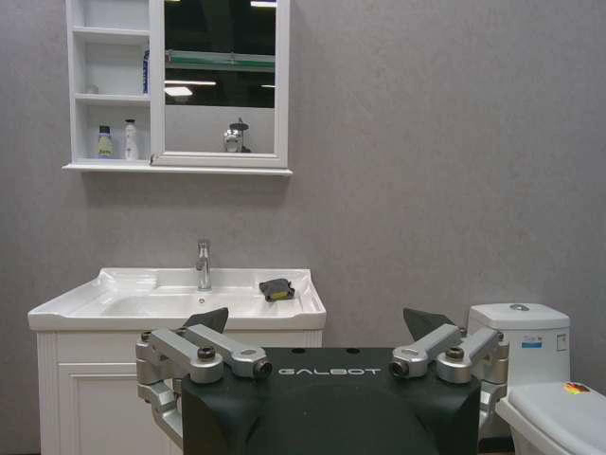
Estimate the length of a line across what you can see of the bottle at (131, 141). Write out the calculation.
Actual size ≈ 13.9 cm
Endpoints: (131, 119), (131, 160)
Size in pixels = 160 - 119 = 41 px
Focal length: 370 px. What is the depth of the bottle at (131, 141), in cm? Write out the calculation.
Distance from the camera = focal length · actual size / size in pixels = 370 · 13.9 / 41 = 125.4 cm
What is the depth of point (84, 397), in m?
0.946
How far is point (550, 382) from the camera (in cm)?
119.3
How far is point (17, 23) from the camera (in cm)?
124.9
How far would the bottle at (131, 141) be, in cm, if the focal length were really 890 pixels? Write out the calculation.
Distance from the camera = focal length · actual size / size in pixels = 890 · 13.9 / 41 = 301.7 cm
